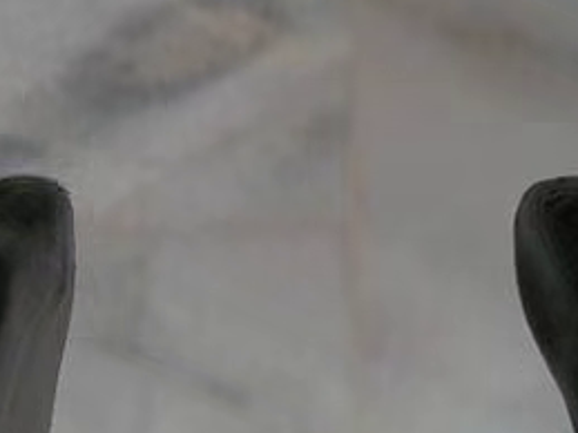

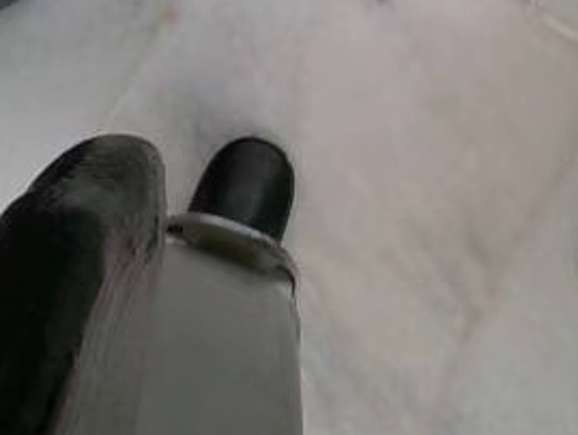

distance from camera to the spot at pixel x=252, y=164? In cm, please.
Roughly 61.9 centimetres.
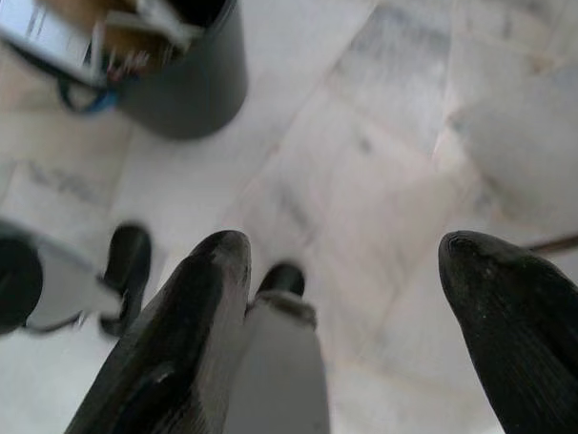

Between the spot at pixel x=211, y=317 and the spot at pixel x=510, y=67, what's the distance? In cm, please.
They're about 78.1 centimetres apart.
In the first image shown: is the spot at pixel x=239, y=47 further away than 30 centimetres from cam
Yes
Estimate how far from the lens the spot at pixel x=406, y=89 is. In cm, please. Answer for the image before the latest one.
Around 64.0 centimetres.
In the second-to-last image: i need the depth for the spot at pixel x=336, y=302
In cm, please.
64.7 centimetres or so.
